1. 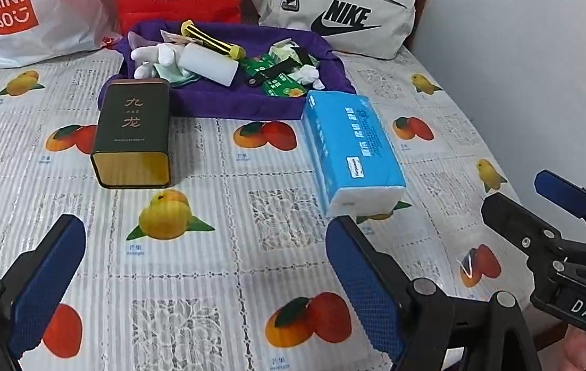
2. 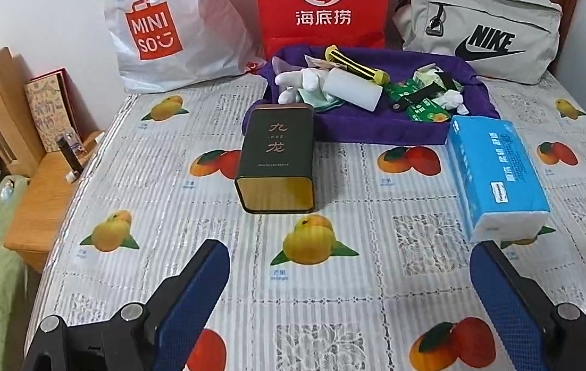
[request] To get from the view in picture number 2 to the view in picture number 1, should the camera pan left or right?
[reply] Right.
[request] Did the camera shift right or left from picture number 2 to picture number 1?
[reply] Right.
